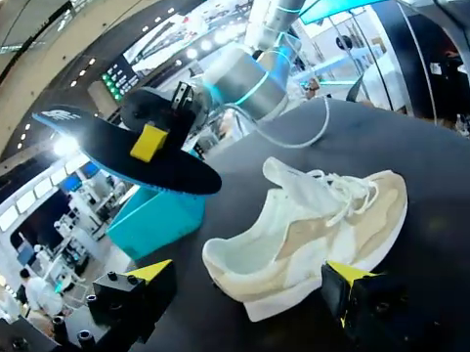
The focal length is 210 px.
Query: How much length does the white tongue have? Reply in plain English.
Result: It measures roughly 94 mm.
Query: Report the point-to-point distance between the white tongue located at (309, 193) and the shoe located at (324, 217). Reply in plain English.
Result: Somewhere around 32 mm.
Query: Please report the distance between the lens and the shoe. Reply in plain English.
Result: Maybe 195 mm.
